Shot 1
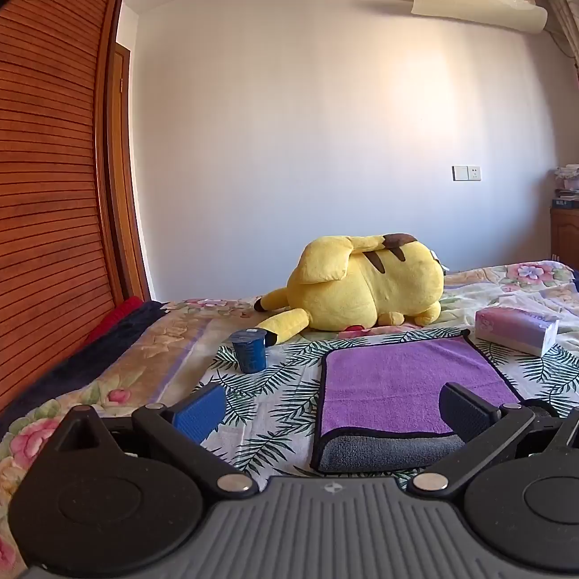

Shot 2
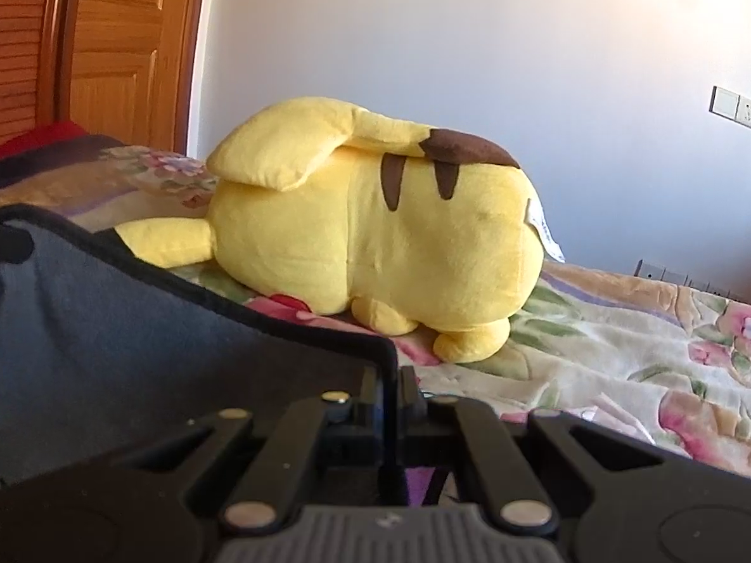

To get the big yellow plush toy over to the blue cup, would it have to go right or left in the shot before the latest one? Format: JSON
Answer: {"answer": "left"}
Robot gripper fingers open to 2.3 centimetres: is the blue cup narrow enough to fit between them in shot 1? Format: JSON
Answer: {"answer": false}
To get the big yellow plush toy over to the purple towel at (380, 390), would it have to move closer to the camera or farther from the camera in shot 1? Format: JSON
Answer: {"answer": "closer"}
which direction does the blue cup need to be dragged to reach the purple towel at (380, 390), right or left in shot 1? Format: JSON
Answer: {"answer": "right"}
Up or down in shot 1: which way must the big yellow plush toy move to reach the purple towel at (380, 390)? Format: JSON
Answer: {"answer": "down"}
